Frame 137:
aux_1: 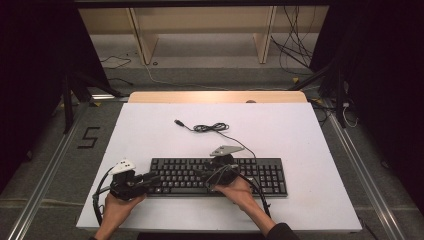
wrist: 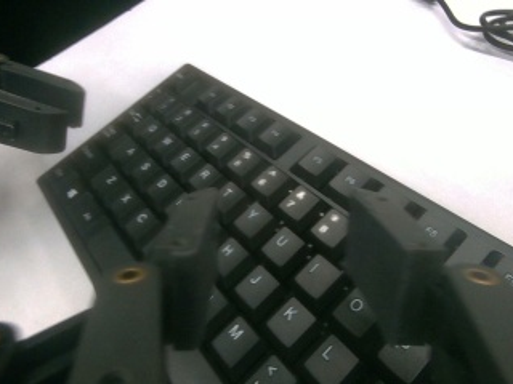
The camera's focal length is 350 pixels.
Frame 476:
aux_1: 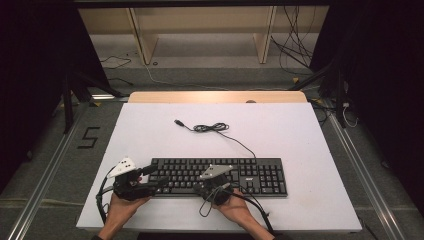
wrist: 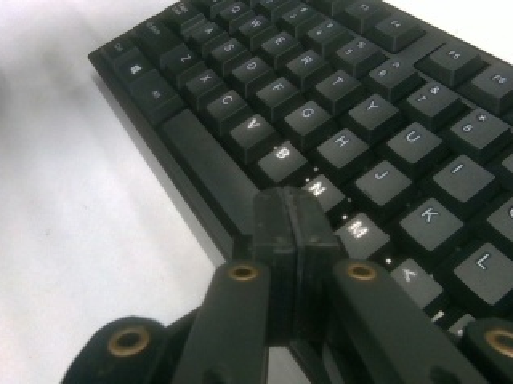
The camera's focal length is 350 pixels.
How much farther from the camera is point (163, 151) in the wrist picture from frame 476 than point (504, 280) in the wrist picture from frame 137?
7.7 centimetres
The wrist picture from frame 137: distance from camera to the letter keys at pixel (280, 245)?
~14.2 centimetres
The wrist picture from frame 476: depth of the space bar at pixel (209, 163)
~13.0 centimetres
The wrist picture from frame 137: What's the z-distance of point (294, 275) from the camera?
~13.5 centimetres
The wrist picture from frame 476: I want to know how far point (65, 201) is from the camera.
~15.5 centimetres
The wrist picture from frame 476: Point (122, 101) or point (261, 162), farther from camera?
point (122, 101)
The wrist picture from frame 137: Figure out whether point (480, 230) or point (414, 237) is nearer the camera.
point (414, 237)
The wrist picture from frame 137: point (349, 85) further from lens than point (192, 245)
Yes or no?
yes
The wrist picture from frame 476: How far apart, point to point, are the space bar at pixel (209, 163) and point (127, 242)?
~4.7 centimetres
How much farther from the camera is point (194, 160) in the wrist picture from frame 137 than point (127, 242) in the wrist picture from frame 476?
4.3 centimetres
